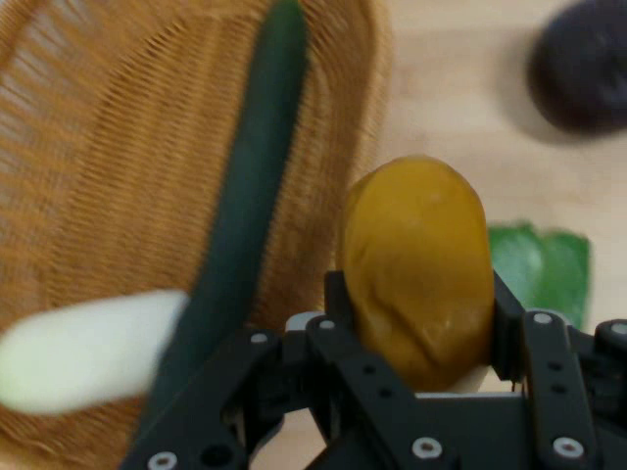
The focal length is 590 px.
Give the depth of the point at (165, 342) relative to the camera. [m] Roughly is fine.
0.32 meters
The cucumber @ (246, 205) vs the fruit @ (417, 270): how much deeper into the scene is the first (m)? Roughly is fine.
0.16 meters
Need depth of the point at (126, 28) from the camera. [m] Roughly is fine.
0.42 meters
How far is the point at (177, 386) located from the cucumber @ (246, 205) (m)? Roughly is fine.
0.10 meters
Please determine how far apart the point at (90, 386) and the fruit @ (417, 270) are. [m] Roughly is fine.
0.24 meters
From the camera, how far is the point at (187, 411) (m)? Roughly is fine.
0.11 meters
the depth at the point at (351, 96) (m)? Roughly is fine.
0.37 meters
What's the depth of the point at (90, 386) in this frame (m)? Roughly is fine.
0.33 meters
